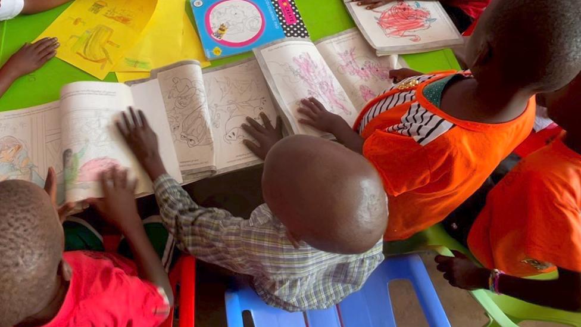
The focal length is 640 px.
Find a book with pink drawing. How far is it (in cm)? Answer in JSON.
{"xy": [324, 75], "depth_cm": 147.2}
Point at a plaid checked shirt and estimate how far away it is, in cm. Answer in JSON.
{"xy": [262, 251], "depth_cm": 117.8}
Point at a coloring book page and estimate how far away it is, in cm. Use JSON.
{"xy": [94, 137], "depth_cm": 129.0}
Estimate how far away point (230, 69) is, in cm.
145.8
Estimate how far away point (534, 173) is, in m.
1.27
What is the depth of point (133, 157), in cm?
131.0
